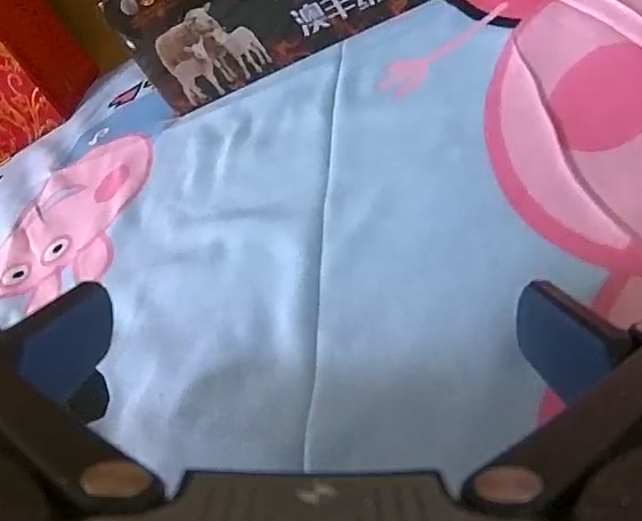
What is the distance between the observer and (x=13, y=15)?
1.704 ft

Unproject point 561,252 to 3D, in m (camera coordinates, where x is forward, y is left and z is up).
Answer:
(0.166, -0.062, 0.000)

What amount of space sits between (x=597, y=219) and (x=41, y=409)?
14.2cm

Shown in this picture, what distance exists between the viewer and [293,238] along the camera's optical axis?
0.766 ft

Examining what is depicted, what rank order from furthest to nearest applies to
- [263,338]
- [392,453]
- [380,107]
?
[380,107] → [263,338] → [392,453]

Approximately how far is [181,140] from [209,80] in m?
0.039

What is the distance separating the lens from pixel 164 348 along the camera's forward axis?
0.762 ft

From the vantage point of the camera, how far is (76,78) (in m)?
0.583

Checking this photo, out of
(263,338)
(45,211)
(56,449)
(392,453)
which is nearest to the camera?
(56,449)

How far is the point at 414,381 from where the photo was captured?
16.7cm

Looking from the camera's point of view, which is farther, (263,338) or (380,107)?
(380,107)

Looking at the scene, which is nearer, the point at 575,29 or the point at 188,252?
the point at 575,29

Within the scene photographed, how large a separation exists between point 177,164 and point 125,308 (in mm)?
99

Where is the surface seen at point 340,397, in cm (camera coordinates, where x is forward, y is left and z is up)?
(17.7, -0.5, -3.7)

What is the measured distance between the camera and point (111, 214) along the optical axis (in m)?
0.333

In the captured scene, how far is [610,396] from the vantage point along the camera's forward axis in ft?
0.249

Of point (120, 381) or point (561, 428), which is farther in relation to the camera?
point (120, 381)

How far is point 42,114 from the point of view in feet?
1.794

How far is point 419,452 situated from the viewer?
0.500 feet

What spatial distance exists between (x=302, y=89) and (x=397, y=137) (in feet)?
0.291

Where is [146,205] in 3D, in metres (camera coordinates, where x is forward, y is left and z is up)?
(0.319, 0.085, 0.025)

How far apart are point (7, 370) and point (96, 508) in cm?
2.9

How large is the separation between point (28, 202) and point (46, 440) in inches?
15.87
